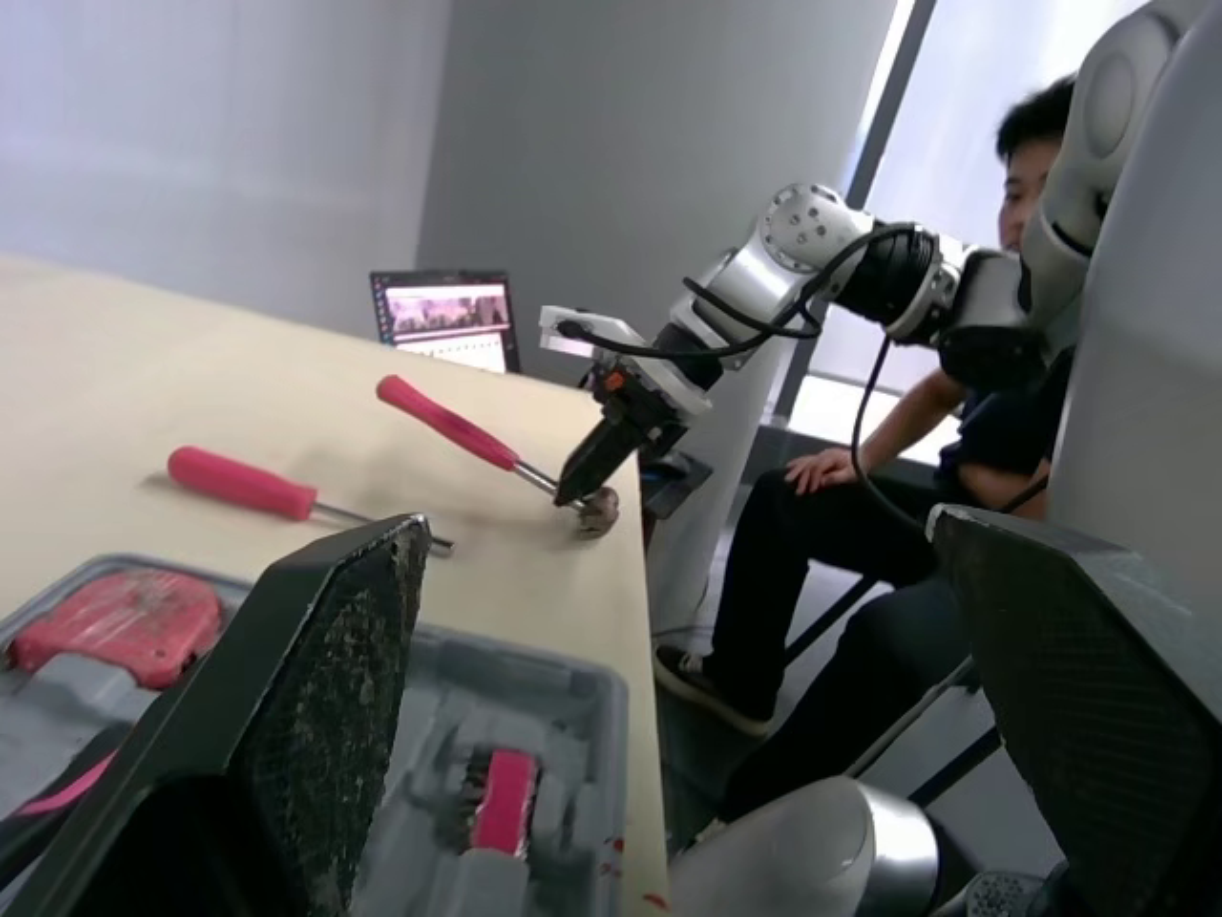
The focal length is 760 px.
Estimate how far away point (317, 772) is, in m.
0.066
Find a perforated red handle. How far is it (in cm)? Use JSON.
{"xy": [396, 392], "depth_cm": 49.4}
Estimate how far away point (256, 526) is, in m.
0.424
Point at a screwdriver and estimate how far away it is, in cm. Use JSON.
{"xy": [243, 486], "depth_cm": 42.6}
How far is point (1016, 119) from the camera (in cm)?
82.6
